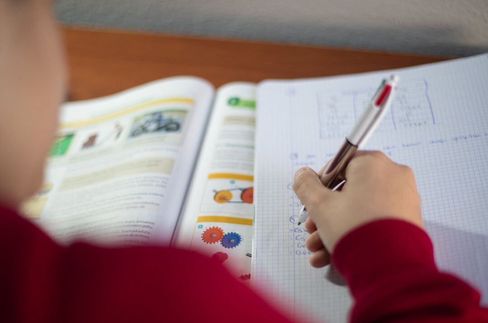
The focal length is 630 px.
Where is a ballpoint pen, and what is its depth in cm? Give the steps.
Position in the image: (357, 138)
Endpoints: (298, 224), (396, 76)
Size in pixels = √((396 - 298)² + (224 - 76)²) = 178 px
True size ≈ 13.0 cm
Depth = focal length × true size / size in pixels = 630 × 13.0 / 178 = 46.0 cm
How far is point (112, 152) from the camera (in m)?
0.643
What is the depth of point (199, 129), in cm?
64.5
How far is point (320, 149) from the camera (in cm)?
58.6
